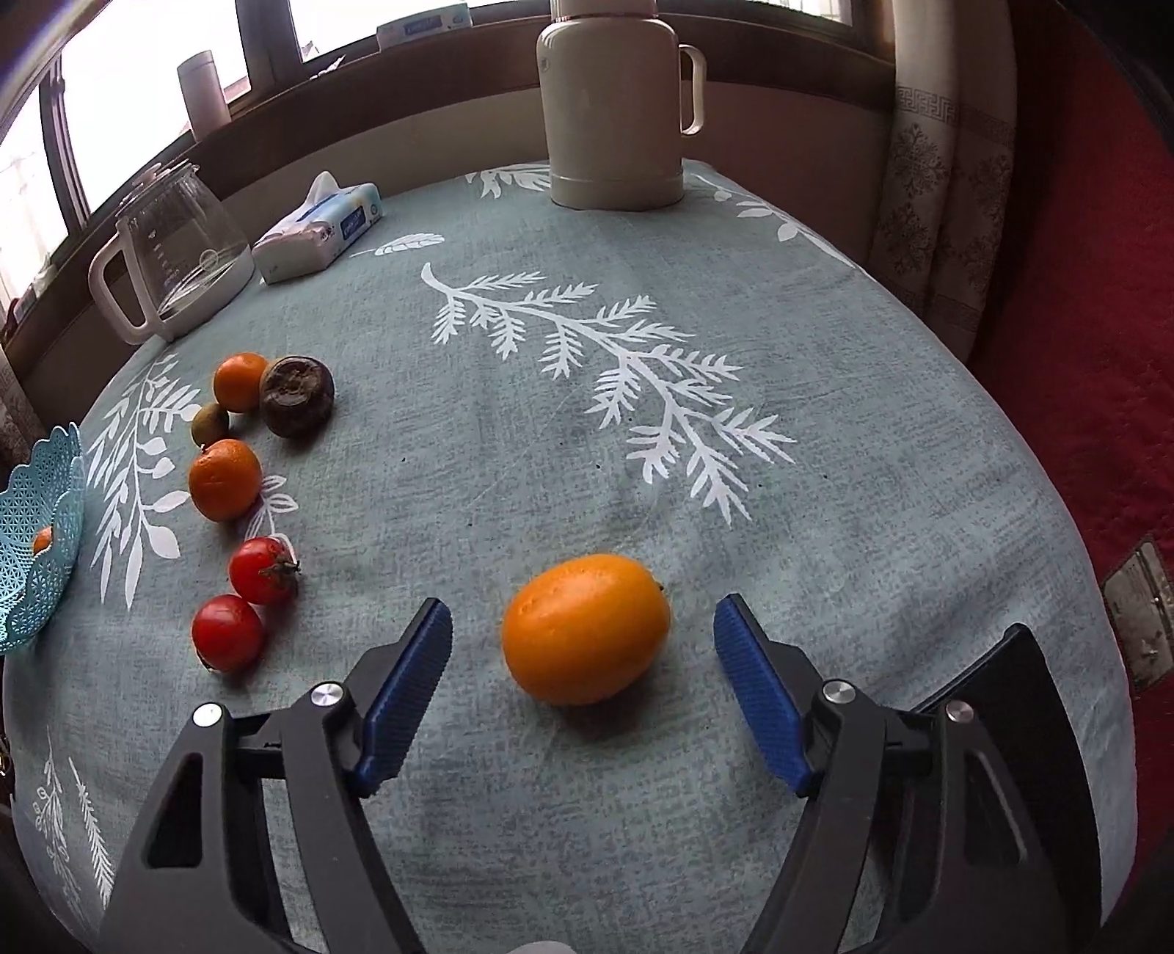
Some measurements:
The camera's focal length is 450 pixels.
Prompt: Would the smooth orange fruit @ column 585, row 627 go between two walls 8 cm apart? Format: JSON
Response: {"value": true}

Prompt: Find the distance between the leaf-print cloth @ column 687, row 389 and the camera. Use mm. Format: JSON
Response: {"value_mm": 187}

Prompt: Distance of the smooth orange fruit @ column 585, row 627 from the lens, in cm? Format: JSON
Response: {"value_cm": 10.0}

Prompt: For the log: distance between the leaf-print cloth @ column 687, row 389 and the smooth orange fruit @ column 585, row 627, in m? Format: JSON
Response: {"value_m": 0.122}

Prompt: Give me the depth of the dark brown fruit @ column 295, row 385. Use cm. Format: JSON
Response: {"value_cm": 19.0}

